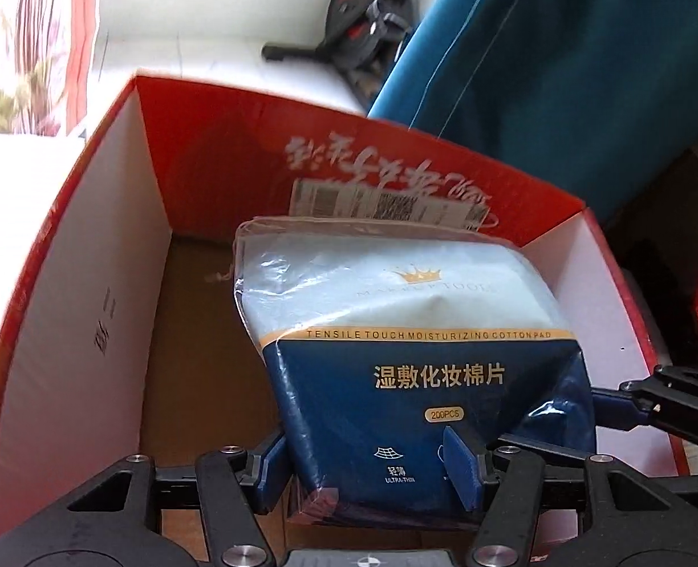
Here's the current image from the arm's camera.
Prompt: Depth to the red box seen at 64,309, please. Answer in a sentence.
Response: The z-distance from the camera to the red box seen at 64,309 is 12.2 cm.

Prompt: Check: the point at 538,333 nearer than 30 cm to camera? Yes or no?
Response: yes

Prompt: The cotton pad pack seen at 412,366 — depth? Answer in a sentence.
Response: The distance from the camera to the cotton pad pack seen at 412,366 is 13.8 cm.

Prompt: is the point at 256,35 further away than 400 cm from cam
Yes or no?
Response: no

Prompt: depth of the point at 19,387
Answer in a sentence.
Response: The photo places the point at 19,387 at a depth of 9.1 cm.

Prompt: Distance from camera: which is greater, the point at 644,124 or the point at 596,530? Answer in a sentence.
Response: Between the point at 644,124 and the point at 596,530, the more distant from the lens is the point at 644,124.

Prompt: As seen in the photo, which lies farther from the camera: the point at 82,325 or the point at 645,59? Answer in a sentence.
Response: In this photo, of the point at 82,325 and the point at 645,59, the more distant one is the point at 645,59.

